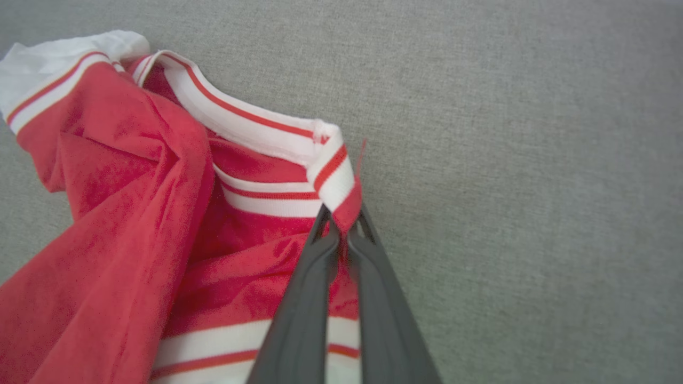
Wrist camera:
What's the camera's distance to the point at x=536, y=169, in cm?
Estimated at 13.8 cm.
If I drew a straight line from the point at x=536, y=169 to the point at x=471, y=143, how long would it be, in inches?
I get 1.5 in.
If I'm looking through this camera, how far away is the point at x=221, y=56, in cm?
The camera is 17.3 cm from the point at x=221, y=56.
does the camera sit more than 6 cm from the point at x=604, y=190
Yep.
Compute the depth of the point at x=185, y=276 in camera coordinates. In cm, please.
Close to 11.8 cm.
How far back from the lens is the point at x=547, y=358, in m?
0.117 m from the camera.
